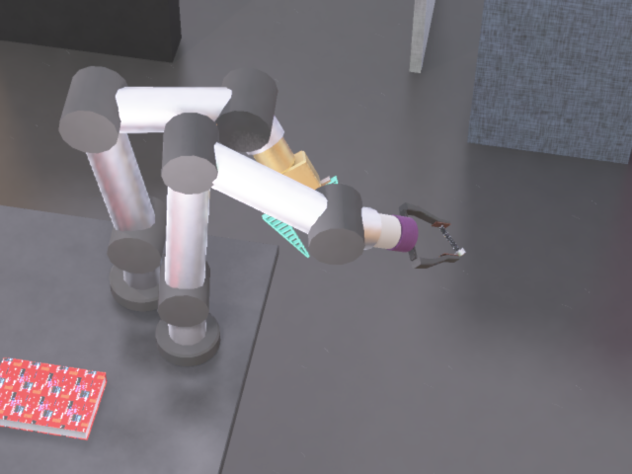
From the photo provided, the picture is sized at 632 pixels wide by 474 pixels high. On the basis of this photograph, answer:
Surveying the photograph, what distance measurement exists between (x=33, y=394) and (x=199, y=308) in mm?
346

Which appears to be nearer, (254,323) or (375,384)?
(254,323)

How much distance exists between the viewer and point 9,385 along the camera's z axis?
9.163 ft

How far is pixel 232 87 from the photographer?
2690 millimetres

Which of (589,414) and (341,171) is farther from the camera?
(341,171)

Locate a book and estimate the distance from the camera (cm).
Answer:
(49, 398), 277.5 cm

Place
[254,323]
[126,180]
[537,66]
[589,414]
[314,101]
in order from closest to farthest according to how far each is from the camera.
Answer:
[126,180] < [254,323] < [589,414] < [537,66] < [314,101]

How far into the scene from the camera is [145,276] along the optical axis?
9.534ft

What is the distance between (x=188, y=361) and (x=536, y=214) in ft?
5.444

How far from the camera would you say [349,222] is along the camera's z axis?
2.484 meters

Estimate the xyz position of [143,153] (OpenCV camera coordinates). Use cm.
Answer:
(-49.2, -23.8, 437.8)

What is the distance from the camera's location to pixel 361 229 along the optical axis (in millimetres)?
2500

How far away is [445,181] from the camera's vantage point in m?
4.320

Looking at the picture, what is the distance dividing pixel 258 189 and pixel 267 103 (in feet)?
0.815

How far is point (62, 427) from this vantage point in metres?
2.734

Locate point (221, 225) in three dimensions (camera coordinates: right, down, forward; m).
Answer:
(-0.258, -0.031, 4.199)

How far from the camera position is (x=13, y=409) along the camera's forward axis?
2758 mm

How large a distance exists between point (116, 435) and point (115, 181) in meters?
0.458
